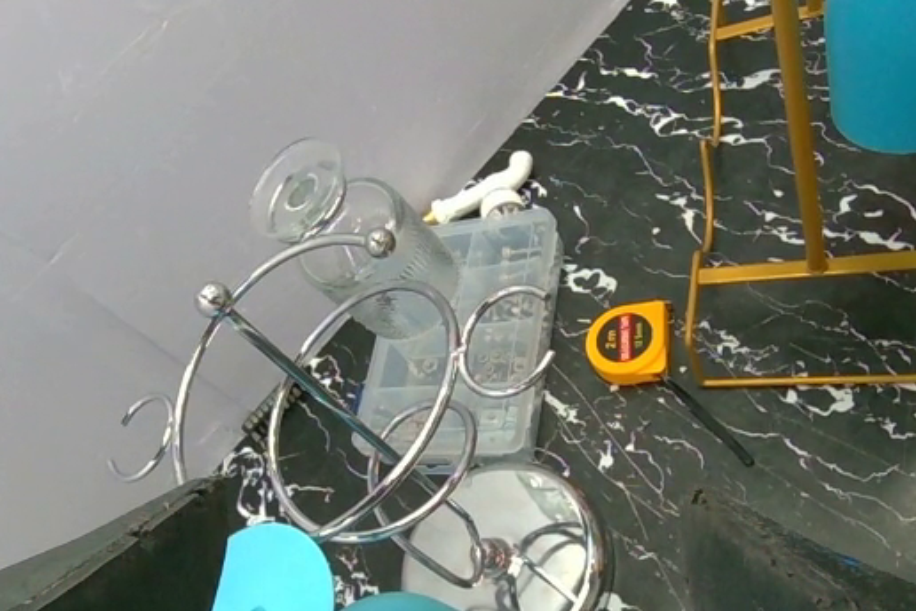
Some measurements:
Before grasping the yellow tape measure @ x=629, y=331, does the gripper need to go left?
Nope
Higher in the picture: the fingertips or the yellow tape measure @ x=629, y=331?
The yellow tape measure @ x=629, y=331 is higher in the picture.
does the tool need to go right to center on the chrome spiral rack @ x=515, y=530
Yep
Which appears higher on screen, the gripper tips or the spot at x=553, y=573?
In the photo, the gripper tips appear higher than the spot at x=553, y=573.
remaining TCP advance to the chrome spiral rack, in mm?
Estimated 184 millimeters.
